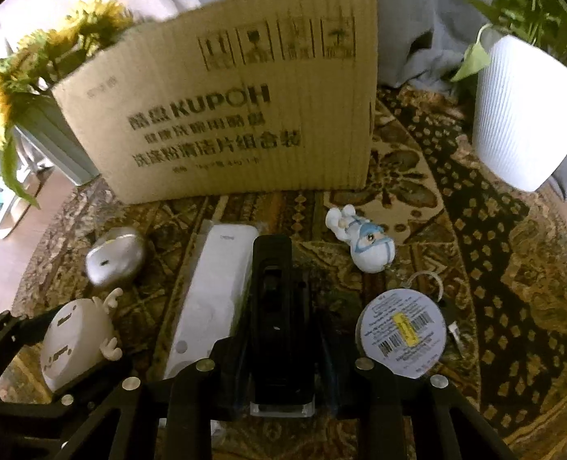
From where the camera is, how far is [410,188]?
0.193m

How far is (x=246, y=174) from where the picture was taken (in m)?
0.188

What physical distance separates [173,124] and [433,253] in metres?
0.200

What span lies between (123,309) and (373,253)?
18.0 centimetres

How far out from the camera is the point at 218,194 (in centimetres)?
20.9

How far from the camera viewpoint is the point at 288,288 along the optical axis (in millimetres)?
94

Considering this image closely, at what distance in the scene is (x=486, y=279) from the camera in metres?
0.133

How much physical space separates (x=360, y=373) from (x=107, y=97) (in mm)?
209

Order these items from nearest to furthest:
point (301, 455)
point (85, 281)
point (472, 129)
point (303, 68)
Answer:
point (301, 455) → point (303, 68) → point (85, 281) → point (472, 129)

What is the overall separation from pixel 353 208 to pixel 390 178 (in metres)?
0.064

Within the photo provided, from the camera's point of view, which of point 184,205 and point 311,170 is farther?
point 184,205

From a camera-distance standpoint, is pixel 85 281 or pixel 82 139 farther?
pixel 85 281

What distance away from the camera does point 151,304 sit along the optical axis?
15.7 cm

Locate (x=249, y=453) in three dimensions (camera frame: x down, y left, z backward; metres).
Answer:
(0.117, 0.018, -0.093)

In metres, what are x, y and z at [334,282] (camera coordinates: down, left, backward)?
(0.033, -0.031, -0.151)

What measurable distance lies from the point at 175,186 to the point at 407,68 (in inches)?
12.97

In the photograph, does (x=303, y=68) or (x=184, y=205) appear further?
(x=184, y=205)

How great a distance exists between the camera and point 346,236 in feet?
0.500

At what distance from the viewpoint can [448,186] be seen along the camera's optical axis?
190 mm

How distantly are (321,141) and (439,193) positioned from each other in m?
0.116

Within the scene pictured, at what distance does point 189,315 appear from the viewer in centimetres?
13.8

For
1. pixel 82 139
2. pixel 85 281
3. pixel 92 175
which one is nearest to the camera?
pixel 82 139

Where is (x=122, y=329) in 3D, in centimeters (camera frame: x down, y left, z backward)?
(7.1, 11.8, -14.6)
